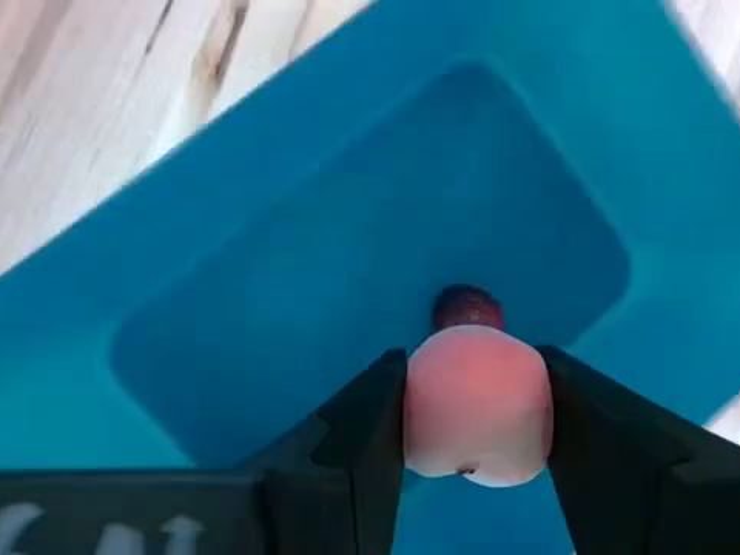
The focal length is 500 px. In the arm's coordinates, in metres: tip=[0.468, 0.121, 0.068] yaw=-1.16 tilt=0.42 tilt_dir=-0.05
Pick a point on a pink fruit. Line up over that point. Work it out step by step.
Pink fruit: pixel (477, 393)
Going straight down, the gripper lands at: (469, 369)
Offset right in the picture ≈ -0.005 m
Offset up in the picture ≈ -0.001 m
Picture right, in the arm's axes = (cos(yaw), sin(yaw)) = (cos(-1.16), sin(-1.16)) = (0.399, -0.917)
Picture up, in the arm's axes = (-sin(yaw), cos(yaw)) = (0.917, 0.399)
Move = offset right × picture right + offset up × picture up = -0.005 × (0.399, -0.917) + (-0.001) × (0.917, 0.399) = (-0.003, 0.004) m
Goal = tip + move = (0.468, 0.121) + (-0.003, 0.004) = (0.465, 0.125) m
Distance to move = √((-0.003)² + 0.004²) = 0.005 m
Lined up before moving (within 0.02 m)? 0.005 < 0.02, so yes
